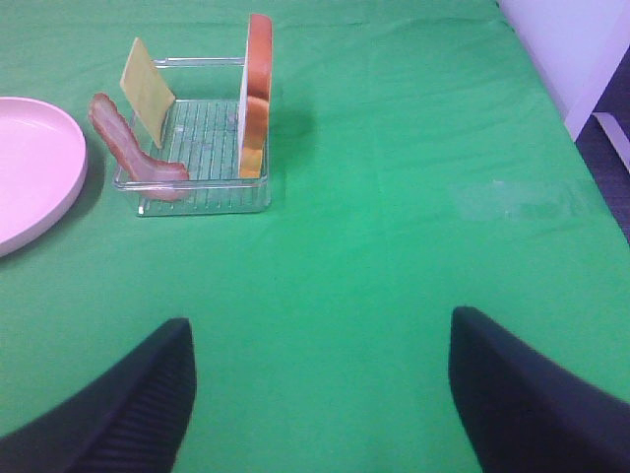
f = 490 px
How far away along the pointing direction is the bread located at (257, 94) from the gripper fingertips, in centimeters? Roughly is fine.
32
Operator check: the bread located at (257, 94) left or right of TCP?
left
